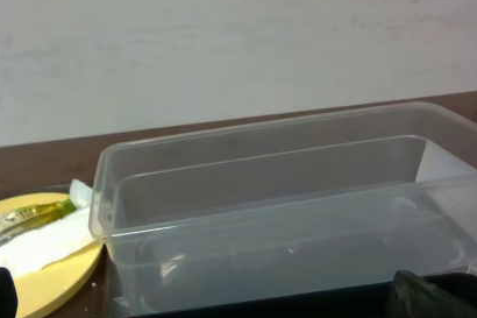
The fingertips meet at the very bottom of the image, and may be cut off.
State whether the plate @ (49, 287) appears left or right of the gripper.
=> left
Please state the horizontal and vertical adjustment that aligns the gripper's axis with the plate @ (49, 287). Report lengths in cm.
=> left 13.1, then down 16.4
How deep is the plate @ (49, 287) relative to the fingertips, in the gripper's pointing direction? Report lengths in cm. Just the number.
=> 18.3
